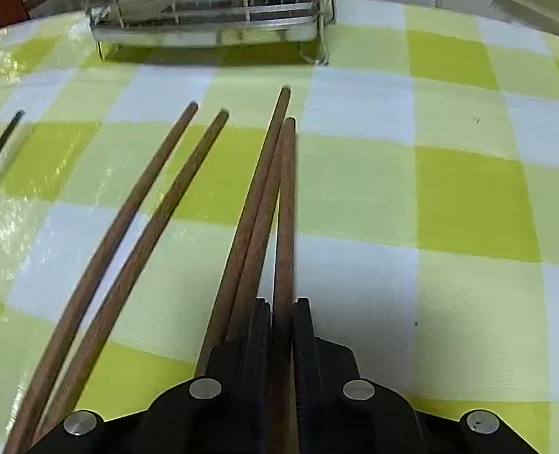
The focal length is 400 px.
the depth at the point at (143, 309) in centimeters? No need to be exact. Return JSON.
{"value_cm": 14}
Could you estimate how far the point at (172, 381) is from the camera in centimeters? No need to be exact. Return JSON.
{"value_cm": 13}
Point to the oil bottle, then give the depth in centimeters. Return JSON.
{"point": null, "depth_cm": null}
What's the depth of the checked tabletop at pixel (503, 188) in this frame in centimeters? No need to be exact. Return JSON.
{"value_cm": 16}
